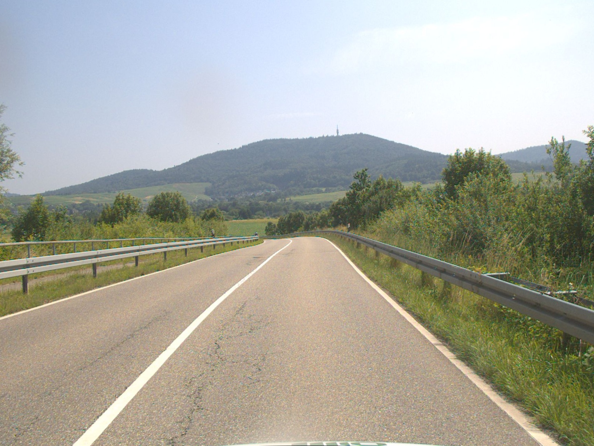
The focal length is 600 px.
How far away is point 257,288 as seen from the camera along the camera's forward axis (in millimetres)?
12624

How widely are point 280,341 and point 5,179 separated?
2472cm

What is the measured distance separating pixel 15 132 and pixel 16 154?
1.08m

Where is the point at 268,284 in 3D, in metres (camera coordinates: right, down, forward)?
(-0.63, 1.33, 13.55)

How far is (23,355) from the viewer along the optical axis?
6.49m

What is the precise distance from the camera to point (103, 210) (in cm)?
4510

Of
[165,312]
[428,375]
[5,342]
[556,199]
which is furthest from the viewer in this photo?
[556,199]

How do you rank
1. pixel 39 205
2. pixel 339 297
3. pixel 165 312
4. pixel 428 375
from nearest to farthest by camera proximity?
pixel 428 375 < pixel 165 312 < pixel 339 297 < pixel 39 205

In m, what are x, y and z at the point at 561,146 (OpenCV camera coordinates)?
(6.24, -1.72, 14.02)

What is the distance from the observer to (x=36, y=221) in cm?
3020

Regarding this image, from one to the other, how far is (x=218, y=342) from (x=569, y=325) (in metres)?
3.87

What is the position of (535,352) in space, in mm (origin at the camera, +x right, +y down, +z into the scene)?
(2193, 1136, 5476)

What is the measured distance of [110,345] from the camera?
7025 mm

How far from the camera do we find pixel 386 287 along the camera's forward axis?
41.6 ft

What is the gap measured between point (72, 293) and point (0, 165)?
18.2 m

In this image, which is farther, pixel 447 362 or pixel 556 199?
pixel 556 199

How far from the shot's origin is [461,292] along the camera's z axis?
1029 cm

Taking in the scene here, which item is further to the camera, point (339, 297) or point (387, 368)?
point (339, 297)

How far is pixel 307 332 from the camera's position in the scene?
7719mm

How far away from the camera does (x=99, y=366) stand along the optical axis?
19.9 ft

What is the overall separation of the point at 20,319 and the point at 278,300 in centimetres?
414

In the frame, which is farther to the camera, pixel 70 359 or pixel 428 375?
pixel 70 359

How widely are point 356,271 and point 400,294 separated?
5.73m
